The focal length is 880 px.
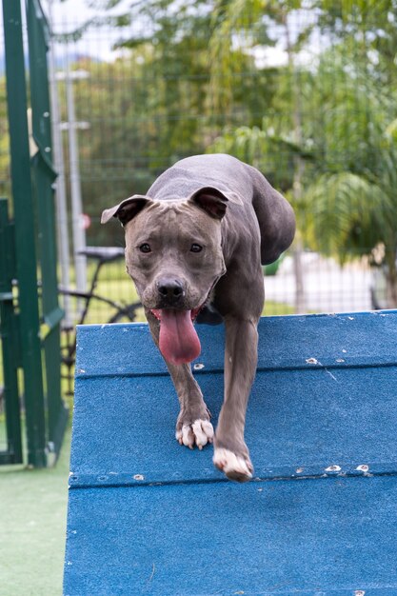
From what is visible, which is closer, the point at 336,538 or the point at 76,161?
the point at 336,538

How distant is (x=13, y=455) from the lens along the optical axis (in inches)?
204

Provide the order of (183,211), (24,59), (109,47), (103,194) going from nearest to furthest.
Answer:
(183,211), (24,59), (109,47), (103,194)

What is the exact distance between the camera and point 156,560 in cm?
262

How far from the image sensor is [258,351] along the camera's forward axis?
345cm

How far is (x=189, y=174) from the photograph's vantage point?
10.1 ft

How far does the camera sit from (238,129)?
7.45 meters

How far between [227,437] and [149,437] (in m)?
0.52

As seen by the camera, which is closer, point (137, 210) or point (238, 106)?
point (137, 210)

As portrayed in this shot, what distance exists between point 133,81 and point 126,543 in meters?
5.45

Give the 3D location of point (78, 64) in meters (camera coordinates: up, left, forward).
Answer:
(2.34, 1.20, 8.88)

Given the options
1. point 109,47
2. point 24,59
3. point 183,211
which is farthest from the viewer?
point 109,47

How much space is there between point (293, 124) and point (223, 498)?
541 centimetres

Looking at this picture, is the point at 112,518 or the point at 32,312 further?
the point at 32,312

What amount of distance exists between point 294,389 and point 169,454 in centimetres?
59

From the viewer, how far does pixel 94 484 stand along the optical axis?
2857mm

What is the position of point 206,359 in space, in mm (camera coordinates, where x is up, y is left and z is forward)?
(-238, -30, 3430)

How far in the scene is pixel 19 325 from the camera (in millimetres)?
5145

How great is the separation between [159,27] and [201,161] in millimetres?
4752

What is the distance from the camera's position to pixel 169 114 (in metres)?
7.77

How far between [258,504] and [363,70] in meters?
5.48

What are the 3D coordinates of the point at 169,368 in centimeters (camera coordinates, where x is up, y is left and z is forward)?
(-24, 10, 302)

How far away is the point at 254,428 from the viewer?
3076 mm
